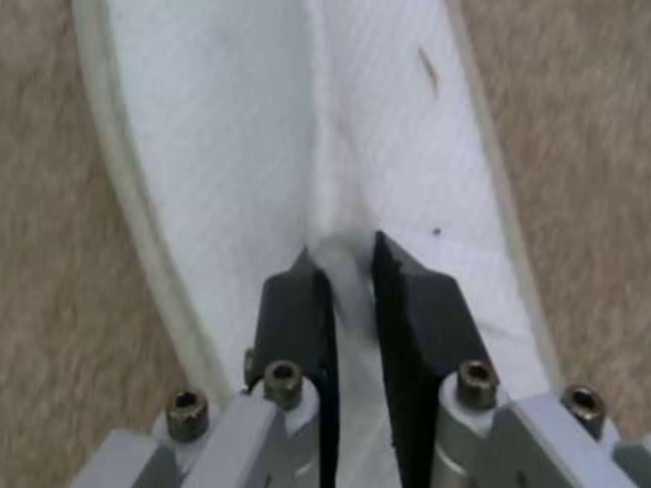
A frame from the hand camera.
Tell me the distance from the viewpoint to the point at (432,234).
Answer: 153 millimeters.
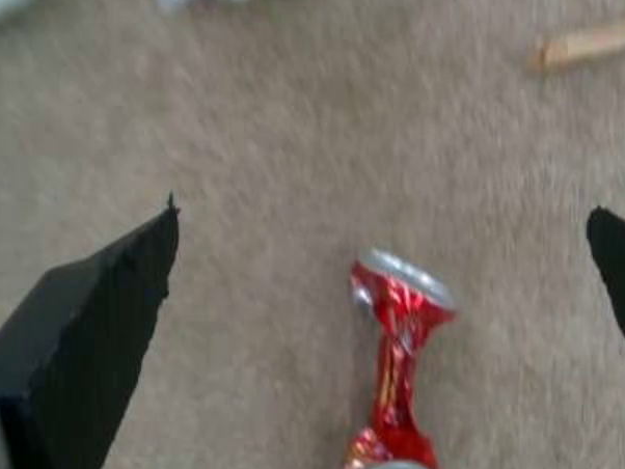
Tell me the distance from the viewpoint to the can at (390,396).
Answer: 247 millimeters.
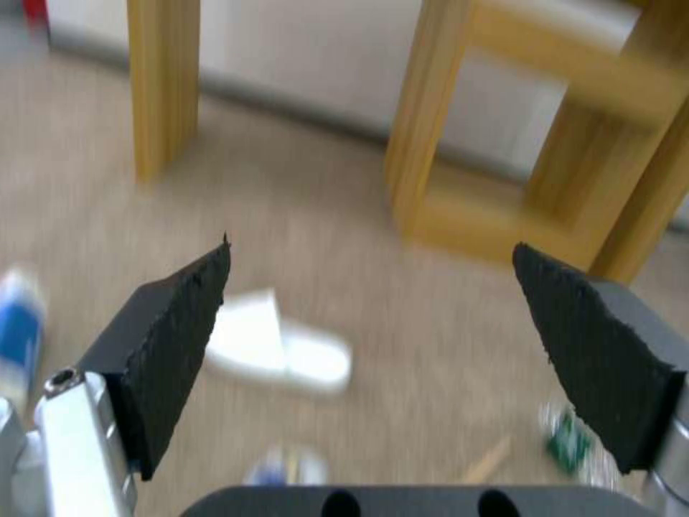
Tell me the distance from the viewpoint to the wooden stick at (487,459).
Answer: 535 millimeters.
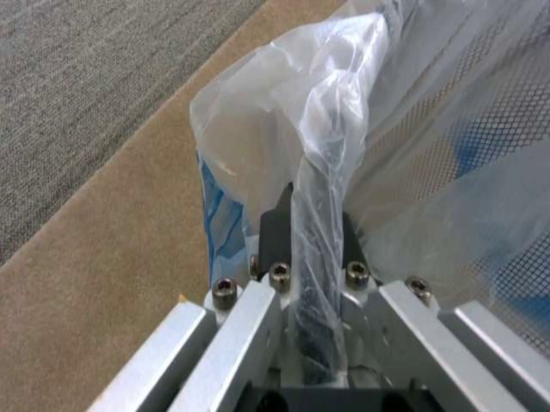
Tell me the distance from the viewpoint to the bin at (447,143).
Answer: 204 millimeters.
